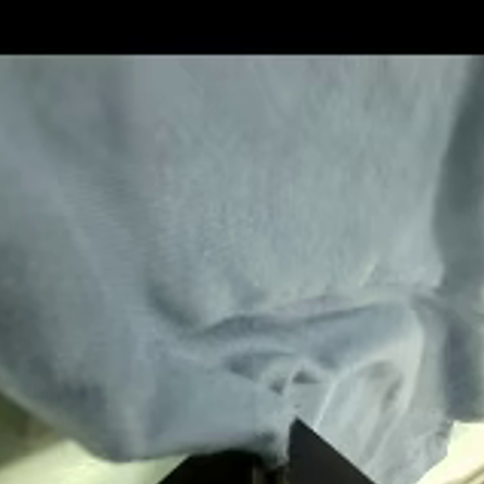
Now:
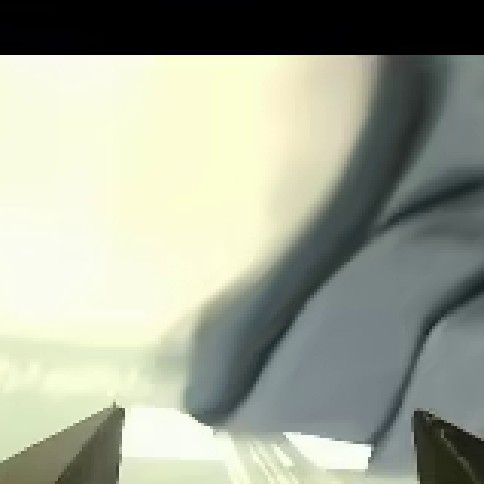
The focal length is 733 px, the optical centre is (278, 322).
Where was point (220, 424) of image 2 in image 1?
out of view
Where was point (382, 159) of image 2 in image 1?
out of view
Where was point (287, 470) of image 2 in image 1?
out of view
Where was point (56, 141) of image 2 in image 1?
out of view
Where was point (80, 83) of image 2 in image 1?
out of view
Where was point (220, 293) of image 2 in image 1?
out of view
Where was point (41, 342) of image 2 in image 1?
out of view
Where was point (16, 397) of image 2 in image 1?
out of view
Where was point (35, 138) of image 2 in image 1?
out of view
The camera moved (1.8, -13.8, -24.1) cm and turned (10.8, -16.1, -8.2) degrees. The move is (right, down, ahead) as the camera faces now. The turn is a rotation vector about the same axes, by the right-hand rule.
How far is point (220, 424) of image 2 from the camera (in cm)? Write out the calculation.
Match in image 1: out of view, so can't triangulate
Estimated depth ≈ 28.1 cm
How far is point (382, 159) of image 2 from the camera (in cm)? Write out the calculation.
Match in image 1: out of view, so can't triangulate
Estimated depth ≈ 25.5 cm
